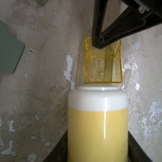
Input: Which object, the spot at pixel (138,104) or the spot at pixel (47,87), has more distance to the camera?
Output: The spot at pixel (47,87) is further away.
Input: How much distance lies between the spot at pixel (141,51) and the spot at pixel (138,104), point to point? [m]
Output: The distance is about 0.083 metres.
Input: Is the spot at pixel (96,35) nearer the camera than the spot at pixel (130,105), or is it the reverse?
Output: Pretty sure it's the spot at pixel (96,35).
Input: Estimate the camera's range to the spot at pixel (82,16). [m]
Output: The spot at pixel (82,16) sits about 0.157 metres away.
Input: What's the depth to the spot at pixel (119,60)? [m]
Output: 0.136 metres, roughly.
